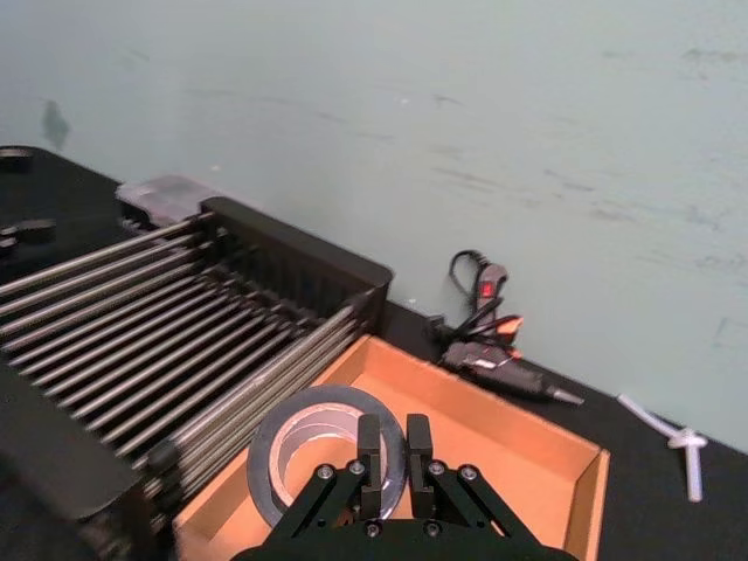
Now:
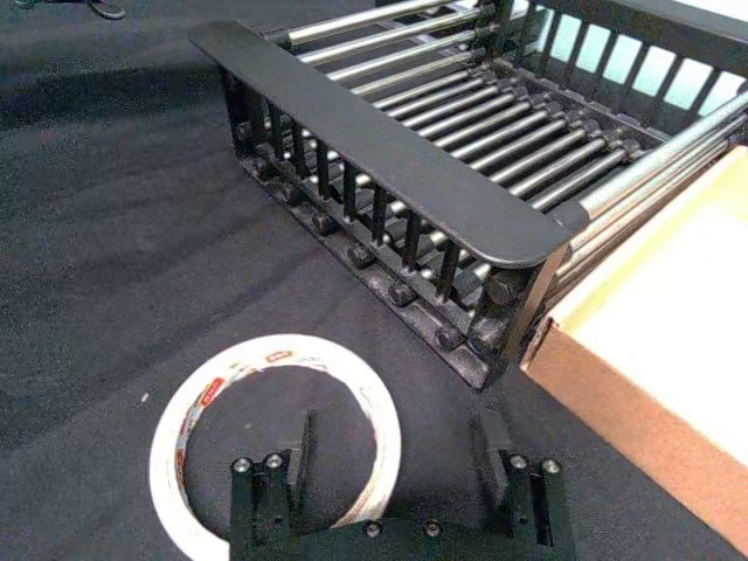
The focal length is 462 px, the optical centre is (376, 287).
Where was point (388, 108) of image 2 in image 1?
[112, 321]
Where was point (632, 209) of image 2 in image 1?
[259, 412]
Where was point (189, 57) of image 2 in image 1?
out of view
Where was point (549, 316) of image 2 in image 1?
[174, 522]
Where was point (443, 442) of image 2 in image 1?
out of view
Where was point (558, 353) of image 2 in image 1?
[192, 545]
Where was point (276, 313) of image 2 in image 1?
out of view
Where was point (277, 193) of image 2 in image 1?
out of view
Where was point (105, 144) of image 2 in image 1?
out of view
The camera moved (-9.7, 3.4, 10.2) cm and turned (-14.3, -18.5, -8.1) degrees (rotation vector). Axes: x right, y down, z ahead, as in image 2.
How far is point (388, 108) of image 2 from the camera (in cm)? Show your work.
Same point in image 1: (112, 321)
Lens distortion: small
Without the rotation = (112, 321) rotated by (14.3, 18.5, 8.1) degrees = (287, 183)
Shift in x = 287 - 388 = -101 px
Pixels from centre = 287 - 376 = -89 px
Depth = (focal length * move right - pixels from centre * move ahead) / shift = (462 * (-9.7) - (-89) * 10.2) / (-101) = (-4481.4 - (-907.8)) / (-101) = -3573.6 / (-101) = 35.4 cm
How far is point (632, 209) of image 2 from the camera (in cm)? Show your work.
Same point in image 1: (259, 412)
Lens distortion: small
Without the rotation = (259, 412) rotated by (14.3, 18.5, 8.1) degrees = (405, 285)
Shift in x = 405 - 632 = -227 px
Pixels from centre = 405 - 376 = 29 px
Depth = (focal length * move right - pixels from centre * move ahead) / shift = (462 * (-9.7) - 29 * 10.2) / (-227) = (-4481.4 - 295.8) / (-227) = -4777.2 / (-227) = 21.0 cm
